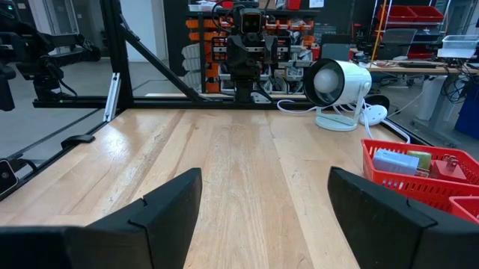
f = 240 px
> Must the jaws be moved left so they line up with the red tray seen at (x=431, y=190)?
nope
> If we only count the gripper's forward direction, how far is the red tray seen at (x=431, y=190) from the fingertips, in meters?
0.167
